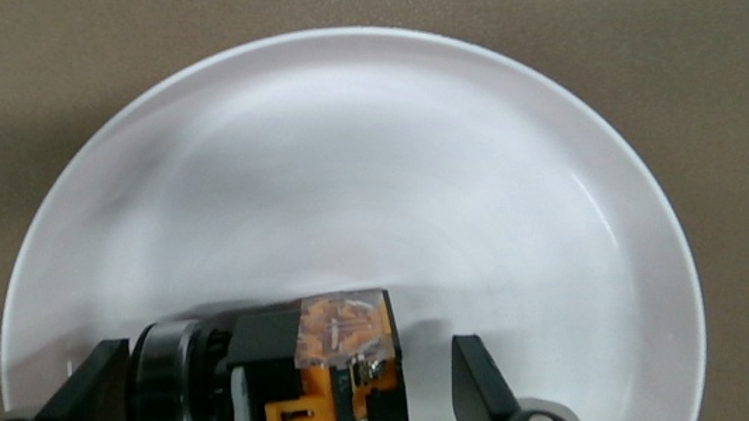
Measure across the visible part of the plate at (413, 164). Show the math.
Actual span ~ 17.0 cm
Edge pixels: (20, 254), (689, 254)
Apparent span = 689 - 20 = 669 px
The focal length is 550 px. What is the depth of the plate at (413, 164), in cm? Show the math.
Depth = focal length * actual span / apparent span = 550 * 17.0 / 669 = 14.0 cm
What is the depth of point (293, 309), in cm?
15.7
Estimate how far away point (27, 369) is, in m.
0.146
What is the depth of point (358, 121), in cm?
14.6
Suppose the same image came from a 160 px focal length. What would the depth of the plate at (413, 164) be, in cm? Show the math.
Depth = focal length * actual span / apparent span = 160 * 17.0 / 669 = 4.1 cm
